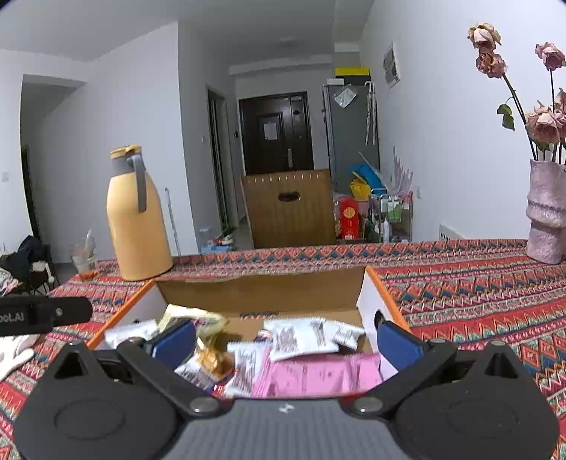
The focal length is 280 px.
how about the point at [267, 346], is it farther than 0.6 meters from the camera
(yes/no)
No
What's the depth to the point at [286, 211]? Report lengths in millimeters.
The point at [286, 211] sits about 1183 millimeters away.
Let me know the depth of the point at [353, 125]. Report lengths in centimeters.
Depth: 280.7 centimeters.
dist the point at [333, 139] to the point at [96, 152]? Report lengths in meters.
My estimate is 2.708 meters.
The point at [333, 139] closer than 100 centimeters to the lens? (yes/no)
No
